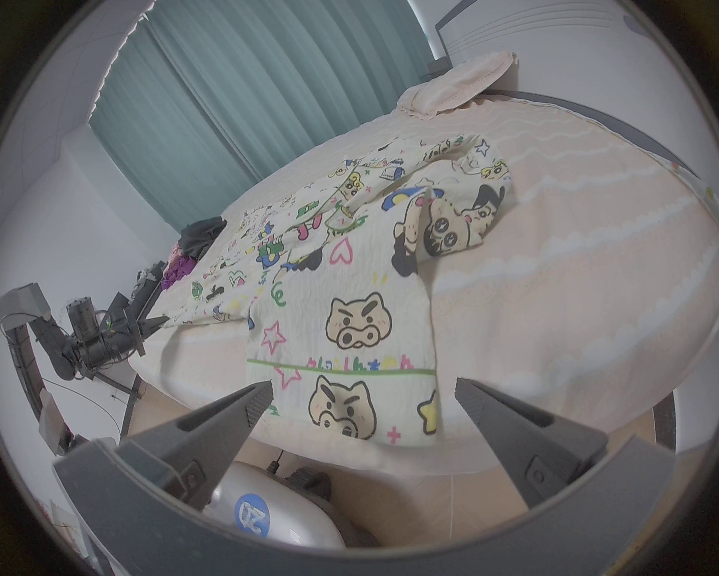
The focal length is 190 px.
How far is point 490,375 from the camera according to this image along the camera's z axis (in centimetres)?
8.5

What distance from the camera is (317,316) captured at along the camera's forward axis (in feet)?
0.471

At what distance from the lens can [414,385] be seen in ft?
0.313

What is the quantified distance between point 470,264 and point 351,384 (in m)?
0.116

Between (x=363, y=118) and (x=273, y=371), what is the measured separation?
1703 mm

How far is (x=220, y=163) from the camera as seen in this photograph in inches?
52.53

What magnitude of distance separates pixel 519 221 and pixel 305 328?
0.194m

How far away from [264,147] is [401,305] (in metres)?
1.876

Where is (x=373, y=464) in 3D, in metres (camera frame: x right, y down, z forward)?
(0.009, 0.102, 0.089)

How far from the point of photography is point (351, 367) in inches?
4.44

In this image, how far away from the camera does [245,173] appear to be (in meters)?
1.447

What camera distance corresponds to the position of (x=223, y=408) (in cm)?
5.5

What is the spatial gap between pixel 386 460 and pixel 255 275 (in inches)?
10.33

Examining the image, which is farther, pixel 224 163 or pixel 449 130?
pixel 224 163

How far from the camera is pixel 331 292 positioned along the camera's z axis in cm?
14.8

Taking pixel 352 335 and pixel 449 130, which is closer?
pixel 352 335

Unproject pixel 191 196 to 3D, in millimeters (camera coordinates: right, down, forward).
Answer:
(-1779, -975, 1527)

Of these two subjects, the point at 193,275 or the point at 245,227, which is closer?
the point at 245,227

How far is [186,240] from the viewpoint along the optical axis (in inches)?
23.91

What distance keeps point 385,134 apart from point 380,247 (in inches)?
23.30

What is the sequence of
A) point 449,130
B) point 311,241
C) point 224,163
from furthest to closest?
point 224,163 > point 449,130 > point 311,241

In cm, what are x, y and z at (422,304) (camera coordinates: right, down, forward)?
(4.0, 1.0, 11.9)

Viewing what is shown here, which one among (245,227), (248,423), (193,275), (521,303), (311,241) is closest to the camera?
(248,423)
